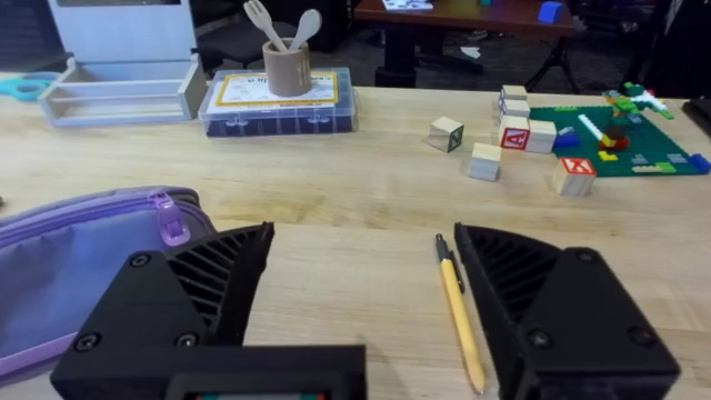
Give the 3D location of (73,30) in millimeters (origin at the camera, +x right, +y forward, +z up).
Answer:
(-410, 580, 234)

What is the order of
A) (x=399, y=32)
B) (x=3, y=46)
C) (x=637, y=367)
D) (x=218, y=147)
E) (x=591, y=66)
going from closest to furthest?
(x=637, y=367)
(x=218, y=147)
(x=3, y=46)
(x=399, y=32)
(x=591, y=66)

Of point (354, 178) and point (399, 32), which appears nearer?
point (354, 178)

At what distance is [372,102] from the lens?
60.5cm

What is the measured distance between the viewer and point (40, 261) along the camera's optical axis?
265mm

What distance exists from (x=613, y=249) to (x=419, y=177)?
20.4 centimetres

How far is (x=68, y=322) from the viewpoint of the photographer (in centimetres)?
27.7

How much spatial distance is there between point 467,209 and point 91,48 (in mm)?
579

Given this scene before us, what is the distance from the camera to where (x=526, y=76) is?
2.635m

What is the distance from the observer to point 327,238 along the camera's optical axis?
1.287 feet

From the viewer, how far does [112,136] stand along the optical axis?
53.0 cm

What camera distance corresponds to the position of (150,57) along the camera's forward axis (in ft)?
1.975

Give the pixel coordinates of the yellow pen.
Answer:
[460,317]

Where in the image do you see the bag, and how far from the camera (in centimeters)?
(77, 267), 27.6 centimeters

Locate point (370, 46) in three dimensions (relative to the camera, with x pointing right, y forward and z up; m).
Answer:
(0.083, 3.386, 1.236)

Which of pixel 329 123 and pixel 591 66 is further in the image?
pixel 591 66

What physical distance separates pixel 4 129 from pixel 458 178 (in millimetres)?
595

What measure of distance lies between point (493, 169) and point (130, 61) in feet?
1.773

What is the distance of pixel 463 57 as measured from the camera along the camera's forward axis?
115.22 inches
